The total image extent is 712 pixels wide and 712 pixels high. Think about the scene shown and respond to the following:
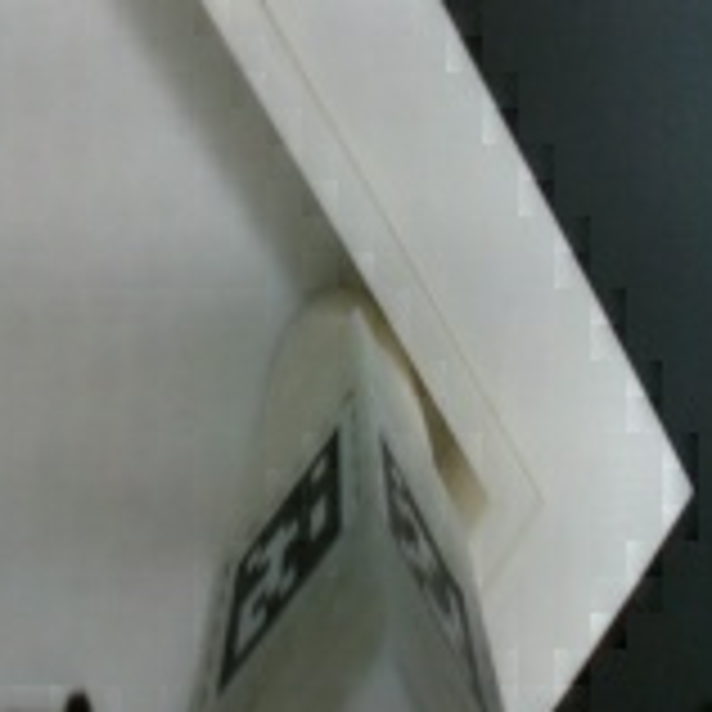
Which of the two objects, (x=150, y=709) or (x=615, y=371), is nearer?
(x=615, y=371)

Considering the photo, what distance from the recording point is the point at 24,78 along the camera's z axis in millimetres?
138

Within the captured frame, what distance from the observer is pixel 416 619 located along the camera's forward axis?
0.076 meters

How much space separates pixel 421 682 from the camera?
66mm

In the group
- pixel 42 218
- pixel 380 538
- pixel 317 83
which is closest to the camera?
pixel 380 538

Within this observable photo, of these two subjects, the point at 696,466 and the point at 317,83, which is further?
the point at 696,466

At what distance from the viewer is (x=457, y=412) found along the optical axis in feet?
0.413

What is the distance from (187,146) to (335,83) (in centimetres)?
4.0

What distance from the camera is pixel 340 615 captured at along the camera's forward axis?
72 millimetres

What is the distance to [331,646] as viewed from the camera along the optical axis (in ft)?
0.230

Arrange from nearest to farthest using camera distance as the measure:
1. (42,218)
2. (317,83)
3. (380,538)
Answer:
1. (380,538)
2. (317,83)
3. (42,218)

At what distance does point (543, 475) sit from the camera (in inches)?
5.07

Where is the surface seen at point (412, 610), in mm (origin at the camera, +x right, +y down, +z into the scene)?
(6, 15, 75)

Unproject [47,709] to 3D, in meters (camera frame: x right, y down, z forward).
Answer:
(-0.070, 0.045, 0.161)

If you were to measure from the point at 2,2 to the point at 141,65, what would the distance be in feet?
0.086

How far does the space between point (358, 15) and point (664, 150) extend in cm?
7.3

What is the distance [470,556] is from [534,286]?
0.098ft

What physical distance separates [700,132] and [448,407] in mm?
68

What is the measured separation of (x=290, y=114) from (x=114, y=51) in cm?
4.3

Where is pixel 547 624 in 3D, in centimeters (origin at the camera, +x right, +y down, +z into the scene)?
(3.6, 2.8, 13.3)

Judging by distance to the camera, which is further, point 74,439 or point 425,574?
point 74,439

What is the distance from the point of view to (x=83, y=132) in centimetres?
14.0

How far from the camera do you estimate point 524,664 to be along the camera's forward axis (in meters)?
0.134
